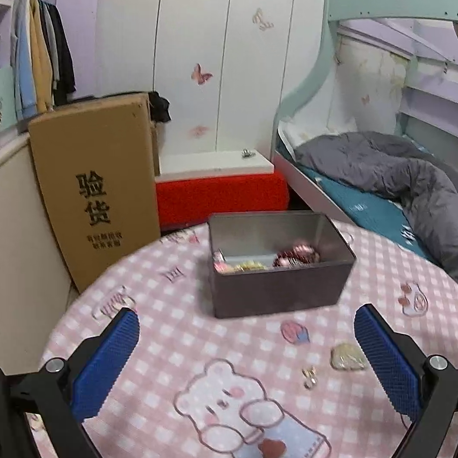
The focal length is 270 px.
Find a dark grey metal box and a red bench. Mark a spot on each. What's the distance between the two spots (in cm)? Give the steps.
Dark grey metal box: at (280, 286), depth ≈ 24.5 cm
Red bench: at (220, 195), depth ≈ 141.4 cm
Offset in the image plane ≈ 30.6 cm
Depth offset = 141.4 - 24.5 = 116.9 cm
Total distance = √(offset in the image plane² + depth offset²) = √(30.6² + 116.9²) = 120.8 cm
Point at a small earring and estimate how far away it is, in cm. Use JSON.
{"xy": [309, 377], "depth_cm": 21.4}
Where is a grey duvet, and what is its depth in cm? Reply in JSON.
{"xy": [418, 182], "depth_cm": 99.5}
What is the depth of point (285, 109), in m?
1.574
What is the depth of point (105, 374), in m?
0.071
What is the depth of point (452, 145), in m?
1.419
